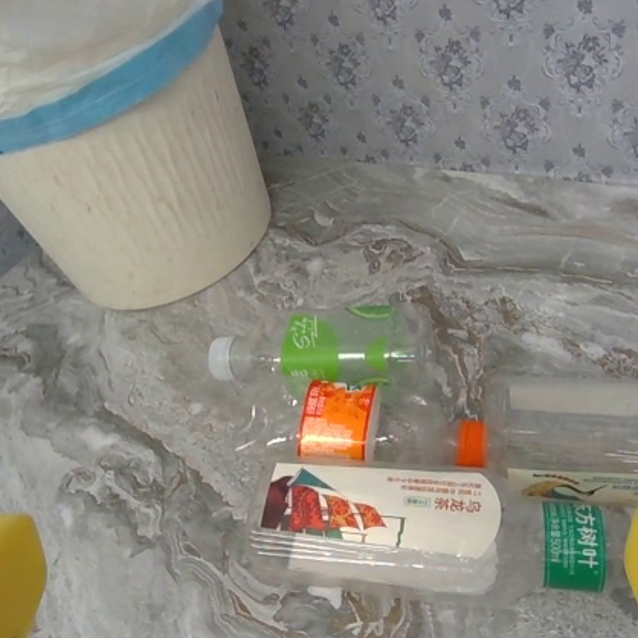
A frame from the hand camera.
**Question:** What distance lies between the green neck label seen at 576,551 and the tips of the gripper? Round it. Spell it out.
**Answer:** Twenty-three centimetres.

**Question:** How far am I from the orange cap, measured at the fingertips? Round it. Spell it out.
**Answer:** Twenty-seven centimetres.

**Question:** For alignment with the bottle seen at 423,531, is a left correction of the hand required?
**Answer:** No.

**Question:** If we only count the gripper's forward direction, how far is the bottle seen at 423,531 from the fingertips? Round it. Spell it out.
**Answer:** Fourteen centimetres.

